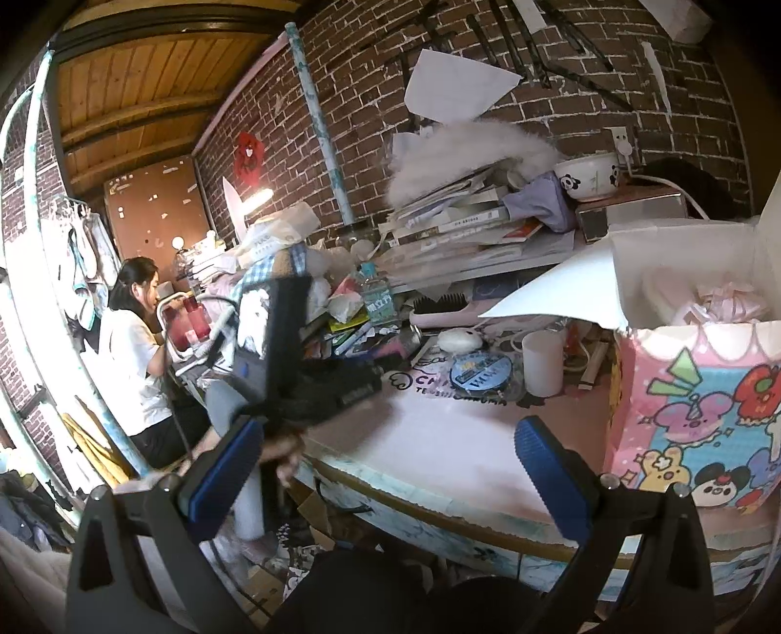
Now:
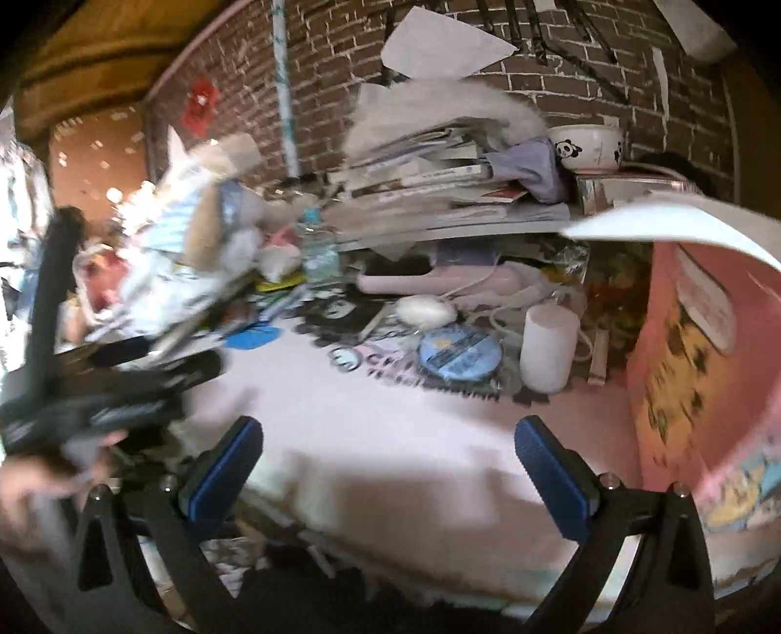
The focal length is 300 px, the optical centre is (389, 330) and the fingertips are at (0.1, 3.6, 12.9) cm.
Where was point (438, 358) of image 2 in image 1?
[463, 377]
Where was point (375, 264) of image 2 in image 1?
[421, 303]
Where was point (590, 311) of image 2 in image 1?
[594, 329]
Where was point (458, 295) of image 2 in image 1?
[487, 325]
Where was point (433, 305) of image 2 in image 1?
[463, 337]
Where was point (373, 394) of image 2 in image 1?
[419, 405]
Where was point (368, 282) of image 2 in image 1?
[417, 319]
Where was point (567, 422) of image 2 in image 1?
[555, 418]
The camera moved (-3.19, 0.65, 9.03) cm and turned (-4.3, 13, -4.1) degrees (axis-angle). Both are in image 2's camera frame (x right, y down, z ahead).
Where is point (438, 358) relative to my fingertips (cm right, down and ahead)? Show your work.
Match in image 1: (463, 377)
Lens distortion: small
With the camera's turn undone = (463, 377) rotated by (4.3, -13, 4.1) degrees = (391, 356)
Shift in x = 391 - 438 = -47 px
Pixels from centre = 391 - 389 = 2 px
Depth = (focal length * move right - pixels from centre * move ahead) / shift = (300 * (-3.19) - 2 * 9.03) / (-47) = (-957 - 18.06) / (-47) = -975.06 / (-47) = 20.7 cm
Right of the camera = (x - centre x) * depth / focal length = (438 - 389) * 20.7 / 300 = 3.4 cm
Down from the camera = (y - centre y) * depth / focal length = (358 - 330) * 20.7 / 300 = 1.9 cm
From the fingertips = (right, down, depth) - fingertips = (3.4, 1.9, 20.7) - (0.1, 3.6, 12.9) = (3.3, -1.7, 7.8) cm
Would closing now pinch that exact spot? no
